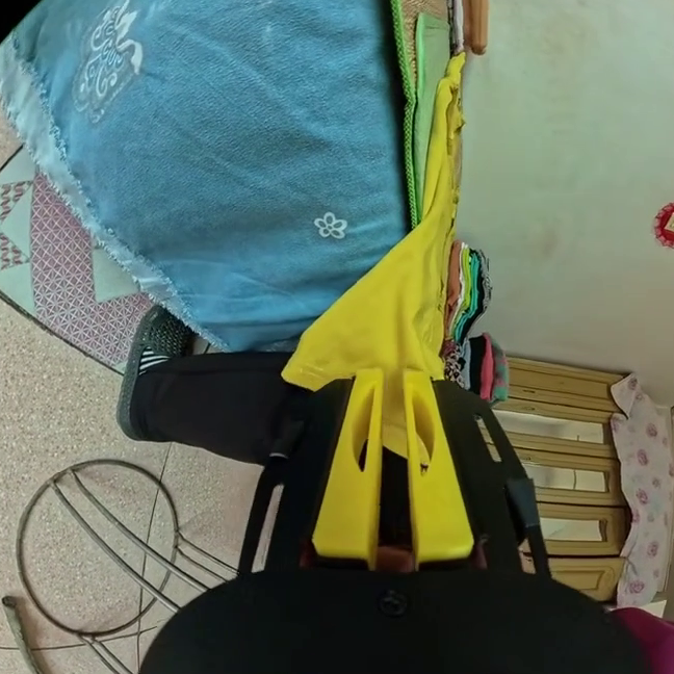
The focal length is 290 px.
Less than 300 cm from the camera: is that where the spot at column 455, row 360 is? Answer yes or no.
Yes.
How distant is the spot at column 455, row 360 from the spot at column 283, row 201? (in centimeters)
138.5
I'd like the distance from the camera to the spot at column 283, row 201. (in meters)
0.237
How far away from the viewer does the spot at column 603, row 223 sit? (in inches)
40.6
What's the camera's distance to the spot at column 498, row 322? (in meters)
2.001
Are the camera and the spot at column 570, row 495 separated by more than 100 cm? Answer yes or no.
Yes.
